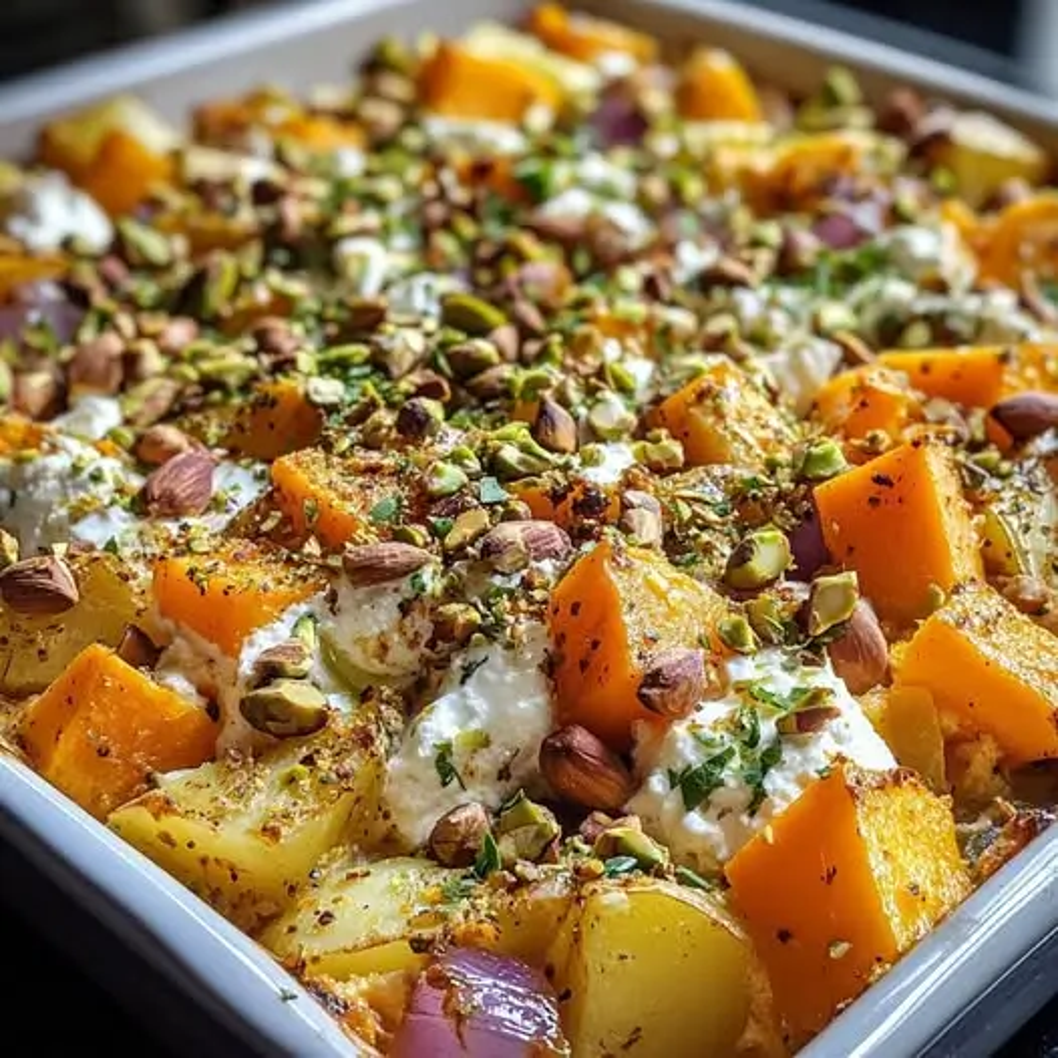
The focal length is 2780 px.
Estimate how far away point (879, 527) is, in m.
0.470
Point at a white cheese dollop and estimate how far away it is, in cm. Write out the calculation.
Pixel: (733, 791)
Endpoints: (642, 821), (851, 696)
Size in the image = √((851 − 642)² + (821 − 696)²) = 244 px
Real size ≈ 3.8 cm
Depth = focal length × real size ÷ size in the image = 2780 × 3.8 ÷ 244 = 43.3 cm
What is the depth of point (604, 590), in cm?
44.2
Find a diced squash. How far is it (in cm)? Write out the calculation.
Pixel: (845, 888)
Endpoints: (775, 998), (918, 781)
Size in the image = √((918 − 775)² + (998 − 781)²) = 260 px
Real size ≈ 3.9 cm
Depth = focal length × real size ÷ size in the image = 2780 × 3.9 ÷ 260 = 41.7 cm
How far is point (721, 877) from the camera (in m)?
0.426
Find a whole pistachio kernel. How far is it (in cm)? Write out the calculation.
Pixel: (286, 709)
Endpoints: (240, 709), (326, 709)
Size in the image = 326 − 240 = 86 px
Real size ≈ 1.4 cm
Depth = focal length × real size ÷ size in the image = 2780 × 1.4 ÷ 86 = 45.3 cm
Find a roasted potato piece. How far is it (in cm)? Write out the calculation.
Pixel: (407, 912)
Endpoints: (262, 936), (572, 904)
Size in the image = √((572 − 262)² + (936 − 904)²) = 312 px
Real size ≈ 4.7 cm
Depth = focal length × real size ÷ size in the image = 2780 × 4.7 ÷ 312 = 41.9 cm
